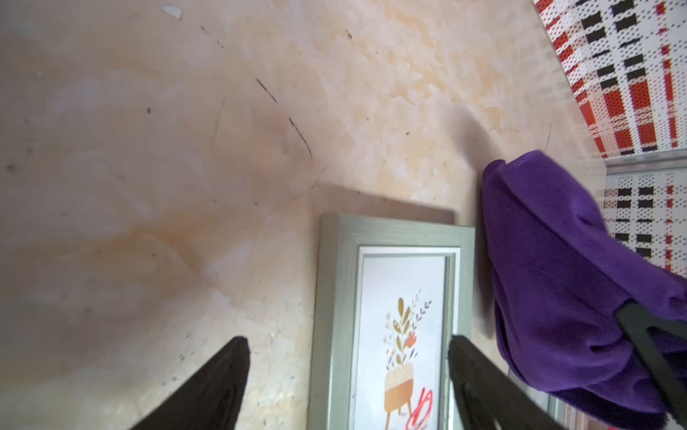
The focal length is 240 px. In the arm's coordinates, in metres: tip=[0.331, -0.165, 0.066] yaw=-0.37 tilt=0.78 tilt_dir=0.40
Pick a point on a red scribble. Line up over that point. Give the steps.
Red scribble: at (430, 397)
Where the gripper would land: (291, 308)
Offset right in the picture ≈ 0.118 m
Offset up in the picture ≈ -0.088 m
Picture right, in the arm's axes = (cos(yaw), sin(yaw)) = (cos(-0.37), sin(-0.37)) = (0.932, -0.362)
Picture up, in the arm's axes = (-sin(yaw), cos(yaw)) = (0.362, 0.932)
Move = offset right × picture right + offset up × picture up = 0.118 × (0.932, -0.362) + (-0.088) × (0.362, 0.932) = (0.078, -0.125) m
Goal = tip + move = (0.331, -0.165) + (0.078, -0.125) = (0.409, -0.290) m
Length of the move = √(0.078² + (-0.125)²) = 0.147 m
Lined up before the move (within 0.02 m)? 0.147 ≥ 0.02, so no
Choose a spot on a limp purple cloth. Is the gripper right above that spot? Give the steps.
Limp purple cloth: at (566, 275)
Where the gripper would land: (291, 308)
Offset right in the picture ≈ 0.197 m
Offset up in the picture ≈ 0.008 m
Picture right, in the arm's axes = (cos(yaw), sin(yaw)) = (cos(-0.37), sin(-0.37)) = (0.932, -0.362)
Picture up, in the arm's axes = (-sin(yaw), cos(yaw)) = (0.362, 0.932)
Move = offset right × picture right + offset up × picture up = 0.197 × (0.932, -0.362) + 0.008 × (0.362, 0.932) = (0.187, -0.064) m
Goal = tip + move = (0.331, -0.165) + (0.187, -0.064) = (0.518, -0.229) m
Length of the move = √(0.187² + (-0.064)²) = 0.198 m
Lined up (within 0.02 m)? 0.198 ≥ 0.02, so no
